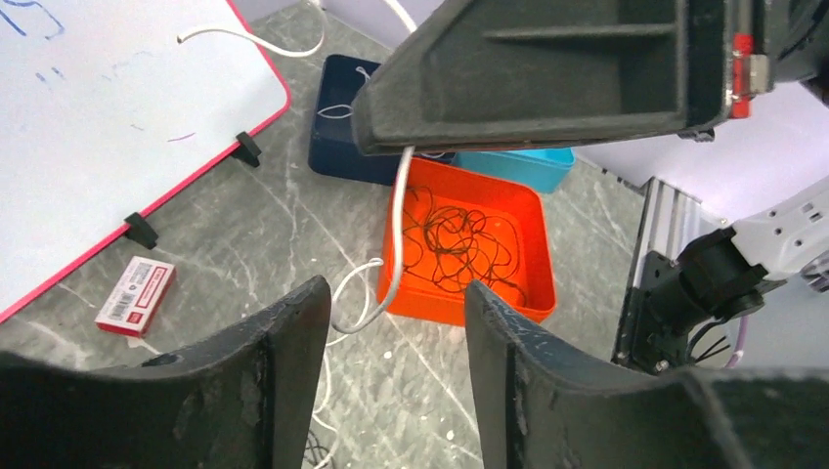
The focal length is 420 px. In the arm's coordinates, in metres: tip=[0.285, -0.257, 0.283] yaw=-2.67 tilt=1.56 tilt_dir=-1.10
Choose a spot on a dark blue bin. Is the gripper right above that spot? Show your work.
Dark blue bin: at (337, 160)
Going straight down, the gripper lands at: (396, 286)
Gap right in the picture: about -0.036 m
Gap up in the picture: about 0.315 m
Picture right, in the arm's axes = (cos(yaw), sin(yaw)) = (cos(-2.67), sin(-2.67)) = (-0.891, -0.454)
Picture up, in the arm's axes = (-sin(yaw), cos(yaw)) = (0.454, -0.891)
Move = gap right * picture right + gap up * picture up = -0.036 * (-0.891, -0.454) + 0.315 * (0.454, -0.891) = (0.175, -0.264) m
Goal = tip + move = (0.285, -0.257) + (0.175, -0.264) = (0.460, -0.521) m
Distance to move = sqrt(0.175^2 + (-0.264)^2) = 0.317 m
Lined up (within 0.02 m)? 0.317 >= 0.02, so no
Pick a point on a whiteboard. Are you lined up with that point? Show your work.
Whiteboard: at (128, 107)
Going straight down, the gripper lands at: (396, 286)
Gap right in the picture: about -0.240 m
Gap up in the picture: about 0.267 m
Picture right, in the arm's axes = (cos(yaw), sin(yaw)) = (cos(-2.67), sin(-2.67)) = (-0.891, -0.454)
Picture up, in the arm's axes = (-sin(yaw), cos(yaw)) = (0.454, -0.891)
Move = gap right * picture right + gap up * picture up = -0.240 * (-0.891, -0.454) + 0.267 * (0.454, -0.891) = (0.335, -0.129) m
Goal = tip + move = (0.285, -0.257) + (0.335, -0.129) = (0.620, -0.386) m
Distance to move = sqrt(0.335^2 + (-0.129)^2) = 0.359 m
Lined up (within 0.02 m)? 0.359 >= 0.02, so no
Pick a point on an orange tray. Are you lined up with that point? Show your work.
Orange tray: at (473, 214)
Going straight down, the gripper lands at: (396, 286)
Gap right in the picture: about 0.149 m
Gap up in the picture: about 0.293 m
Picture right, in the arm's axes = (cos(yaw), sin(yaw)) = (cos(-2.67), sin(-2.67)) = (-0.891, -0.454)
Picture up, in the arm's axes = (-sin(yaw), cos(yaw)) = (0.454, -0.891)
Move = gap right * picture right + gap up * picture up = 0.149 * (-0.891, -0.454) + 0.293 * (0.454, -0.891) = (0.000, -0.329) m
Goal = tip + move = (0.285, -0.257) + (0.000, -0.329) = (0.285, -0.586) m
Distance to move = sqrt(0.000^2 + (-0.329)^2) = 0.329 m
Lined up (within 0.02 m)? 0.329 >= 0.02, so no
